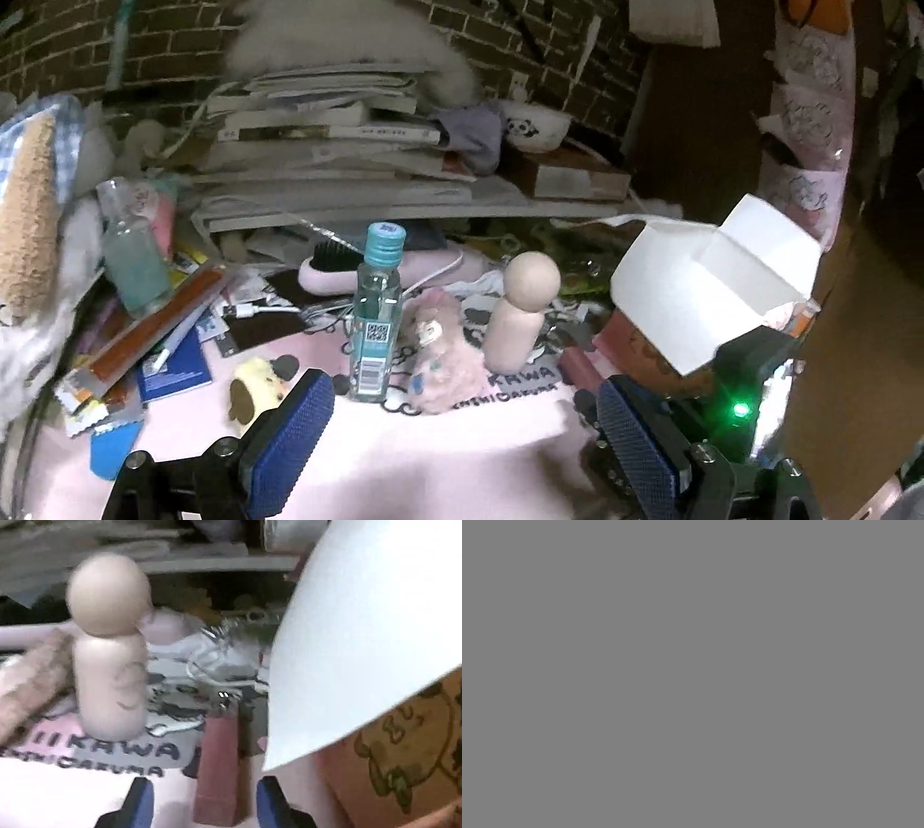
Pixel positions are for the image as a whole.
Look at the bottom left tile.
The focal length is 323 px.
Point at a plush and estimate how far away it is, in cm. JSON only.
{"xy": [11, 698], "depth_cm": 14.4}
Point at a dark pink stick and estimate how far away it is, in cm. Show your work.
Position in the image: (219, 771)
Edge pixels: (198, 765), (240, 767)
Span in pixels = √((240 - 198)² + (767 - 765)²) = 42 px
Actual span ≈ 1.9 cm
Depth = focal length · actual span / span in pixels = 323 · 1.9 / 42 = 14.6 cm
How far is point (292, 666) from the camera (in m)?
0.080
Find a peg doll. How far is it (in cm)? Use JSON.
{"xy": [109, 656], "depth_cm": 15.2}
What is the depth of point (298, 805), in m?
0.147
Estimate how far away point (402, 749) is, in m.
0.108
